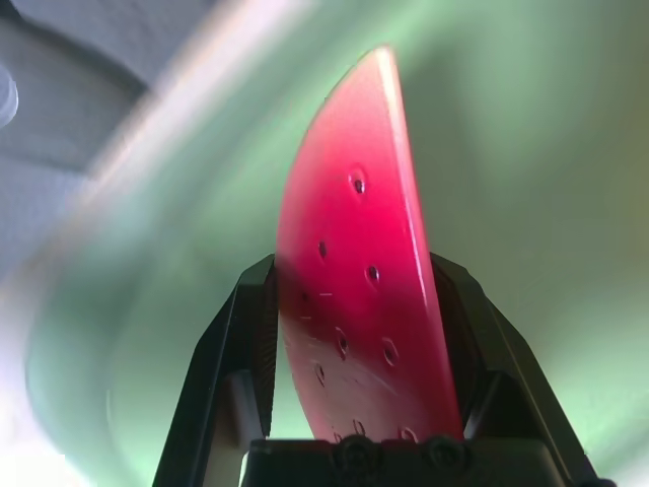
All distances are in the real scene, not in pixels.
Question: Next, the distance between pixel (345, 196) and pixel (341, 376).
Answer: approx. 5.1 centimetres

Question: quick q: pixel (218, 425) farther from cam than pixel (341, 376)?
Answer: no

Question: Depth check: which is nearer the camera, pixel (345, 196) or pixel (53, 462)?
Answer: pixel (345, 196)

